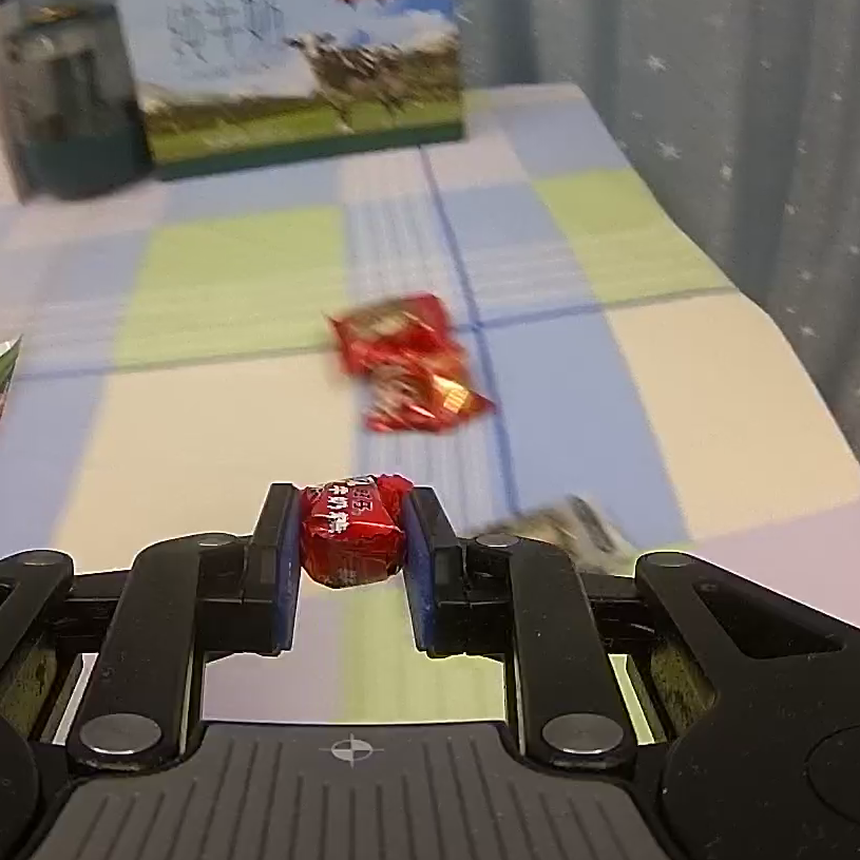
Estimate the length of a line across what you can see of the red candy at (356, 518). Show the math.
True span ≈ 1.9 cm
Edge pixels: (356, 478), (356, 585)
Span in the image = 585 − 478 = 107 px
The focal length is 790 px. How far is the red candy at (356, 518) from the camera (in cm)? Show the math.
Distance = focal length × true span / span in the image = 790 × 1.9 / 107 = 14.0 cm
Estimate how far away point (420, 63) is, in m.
0.630
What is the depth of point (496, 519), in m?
0.339
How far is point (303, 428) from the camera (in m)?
0.403
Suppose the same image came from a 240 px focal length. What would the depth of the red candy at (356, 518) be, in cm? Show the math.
Distance = focal length × true span / span in the image = 240 × 1.9 / 107 = 4.3 cm
